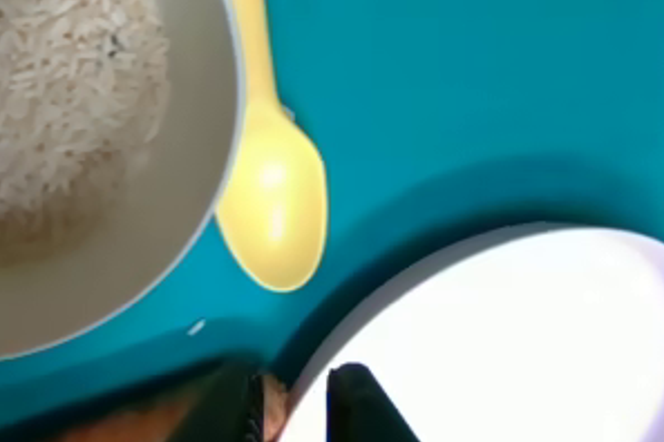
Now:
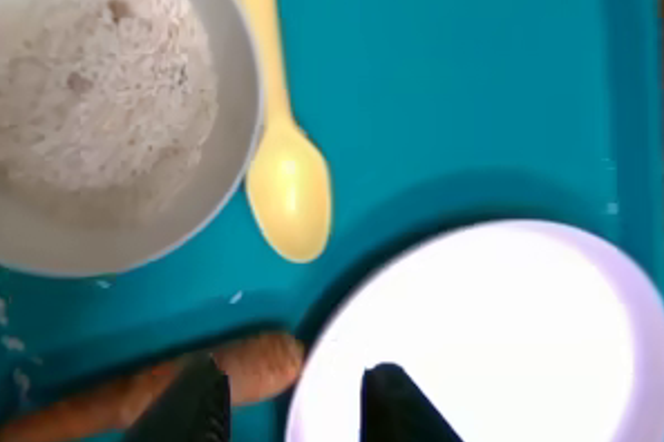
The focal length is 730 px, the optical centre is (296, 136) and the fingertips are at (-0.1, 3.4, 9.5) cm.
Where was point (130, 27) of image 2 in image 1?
out of view
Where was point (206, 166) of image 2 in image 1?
[156, 177]
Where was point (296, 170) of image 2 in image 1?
[281, 174]
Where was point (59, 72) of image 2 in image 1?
out of view
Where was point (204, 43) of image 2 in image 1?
out of view
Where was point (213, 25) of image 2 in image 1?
out of view
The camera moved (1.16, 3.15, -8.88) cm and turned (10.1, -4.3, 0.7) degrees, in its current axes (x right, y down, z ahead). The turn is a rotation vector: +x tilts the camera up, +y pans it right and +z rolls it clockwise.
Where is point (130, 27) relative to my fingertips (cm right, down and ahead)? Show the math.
Match in image 1: out of view, so can't triangulate
Estimated depth ≈ 26.2 cm
Right of the camera = (x - centre x) × depth / focal length = (130 - 296) × 26.2 / 730 = -6.0 cm
Down from the camera = (y - centre y) × depth / focal length = (27 - 136) × 26.2 / 730 = -3.9 cm
Offset = (right, down, depth) - fingertips = (-6.0, -3.9, 26.2) - (-0.1, 3.4, 9.5) = (-5.9, -7.3, 16.7) cm
Would closing now pinch that exact spot? no
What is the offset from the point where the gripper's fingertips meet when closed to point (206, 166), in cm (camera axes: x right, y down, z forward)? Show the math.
Match in image 1: (156, 177)
Lens distortion: small
Without the rotation = (156, 177) rotated by (-10.1, 4.3, -0.7) degrees = (211, 309)
Parallax in y = 309 - 166 = 143 px
Pixels from centre = 309 - 136 = 173 px
Depth = (focal length × move down - pixels from centre × move ahead) / parallax = (730 × 3.15 - 173 × (-8.88)) / 143 = (2299.5 - (-1536.24)) / 143 = 3835.74 / 143 = 26.8 cm
Right of the camera = (x - centre x) × depth / focal length = (206 - 296) × 26.8 / 730 = -3.3 cm
Down from the camera = (y - centre y) × depth / focal length = (166 - 136) × 26.8 / 730 = 1.1 cm
Offset = (right, down, depth) - fingertips = (-3.3, 1.1, 26.8) - (-0.1, 3.4, 9.5) = (-3.2, -2.3, 17.3) cm
Would closing now pinch that exact spot? no
